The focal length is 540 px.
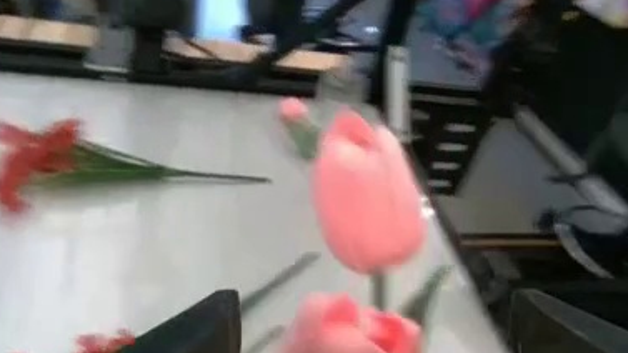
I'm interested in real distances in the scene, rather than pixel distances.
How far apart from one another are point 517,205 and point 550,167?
1.582 ft

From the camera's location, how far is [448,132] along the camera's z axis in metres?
0.969

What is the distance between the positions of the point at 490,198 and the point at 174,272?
2002mm

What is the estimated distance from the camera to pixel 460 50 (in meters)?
3.390

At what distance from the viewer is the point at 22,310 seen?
0.456m

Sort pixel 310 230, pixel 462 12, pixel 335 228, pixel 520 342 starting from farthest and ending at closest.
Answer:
pixel 462 12, pixel 310 230, pixel 335 228, pixel 520 342

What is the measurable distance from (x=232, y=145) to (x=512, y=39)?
1.700 feet

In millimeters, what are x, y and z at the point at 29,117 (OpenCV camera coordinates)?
(-350, -72, 677)

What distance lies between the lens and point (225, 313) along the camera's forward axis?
0.303 feet

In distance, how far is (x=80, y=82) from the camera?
2.516ft

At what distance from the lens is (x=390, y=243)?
157 millimetres

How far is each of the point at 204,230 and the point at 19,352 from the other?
0.213 m

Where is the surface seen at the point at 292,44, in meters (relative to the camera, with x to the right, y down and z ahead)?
(-0.032, -0.198, 0.835)

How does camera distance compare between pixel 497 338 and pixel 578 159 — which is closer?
pixel 497 338

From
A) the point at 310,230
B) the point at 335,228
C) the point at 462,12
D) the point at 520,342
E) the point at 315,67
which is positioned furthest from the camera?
the point at 462,12

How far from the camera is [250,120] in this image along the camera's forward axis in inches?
30.65

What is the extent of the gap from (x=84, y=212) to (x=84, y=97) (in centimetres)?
23.3

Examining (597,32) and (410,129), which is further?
(597,32)

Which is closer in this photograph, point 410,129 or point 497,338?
point 497,338

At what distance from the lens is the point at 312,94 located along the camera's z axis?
34.23 inches

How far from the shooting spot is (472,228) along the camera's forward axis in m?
2.107

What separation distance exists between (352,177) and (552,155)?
2892 mm

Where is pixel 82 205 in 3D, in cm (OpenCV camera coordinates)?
(-24.4, 3.1, 57.3)
